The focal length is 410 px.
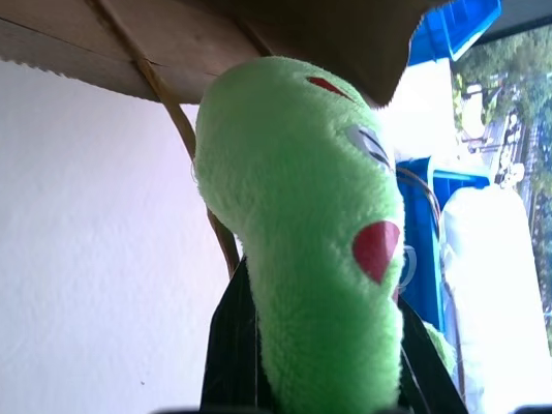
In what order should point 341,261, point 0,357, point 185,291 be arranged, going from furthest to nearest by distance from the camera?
1. point 185,291
2. point 0,357
3. point 341,261

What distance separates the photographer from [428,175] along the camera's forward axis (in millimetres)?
332

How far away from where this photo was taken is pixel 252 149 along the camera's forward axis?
0.068 metres

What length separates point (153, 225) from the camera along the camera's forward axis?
211mm

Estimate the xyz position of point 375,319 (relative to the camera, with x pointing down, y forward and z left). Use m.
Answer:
(0.016, 0.058, -0.014)

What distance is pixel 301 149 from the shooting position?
0.205 ft

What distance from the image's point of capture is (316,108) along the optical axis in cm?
6.8

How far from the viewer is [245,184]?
67 mm

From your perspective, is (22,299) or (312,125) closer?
(312,125)

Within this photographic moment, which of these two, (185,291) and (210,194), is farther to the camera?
(185,291)

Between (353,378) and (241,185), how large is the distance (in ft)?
0.110

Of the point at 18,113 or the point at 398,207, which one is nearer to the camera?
the point at 398,207

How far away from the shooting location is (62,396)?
0.168 metres

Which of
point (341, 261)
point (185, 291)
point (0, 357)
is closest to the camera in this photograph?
point (341, 261)

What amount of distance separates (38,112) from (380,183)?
0.161 metres

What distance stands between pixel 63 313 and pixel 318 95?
154mm

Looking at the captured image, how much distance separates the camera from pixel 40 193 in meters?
0.167

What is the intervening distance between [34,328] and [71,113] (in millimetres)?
92

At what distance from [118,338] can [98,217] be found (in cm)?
5.7

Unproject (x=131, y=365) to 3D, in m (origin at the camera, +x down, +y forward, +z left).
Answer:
(0.076, 0.194, 0.069)

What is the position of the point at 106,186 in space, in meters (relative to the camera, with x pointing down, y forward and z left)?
(-0.010, 0.191, 0.080)

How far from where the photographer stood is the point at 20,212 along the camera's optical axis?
0.161 meters
